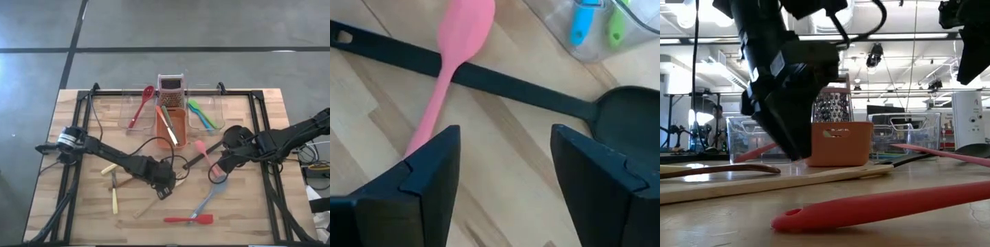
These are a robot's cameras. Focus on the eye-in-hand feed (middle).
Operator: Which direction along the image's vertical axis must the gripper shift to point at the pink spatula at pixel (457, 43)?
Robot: Up
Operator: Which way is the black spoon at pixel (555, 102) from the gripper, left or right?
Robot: Right
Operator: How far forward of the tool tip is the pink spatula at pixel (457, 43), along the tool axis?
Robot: Approximately 131 mm
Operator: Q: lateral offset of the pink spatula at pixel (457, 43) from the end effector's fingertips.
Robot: Left by 34 mm
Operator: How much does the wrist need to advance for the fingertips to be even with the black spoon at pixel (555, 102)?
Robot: Approximately 129 mm
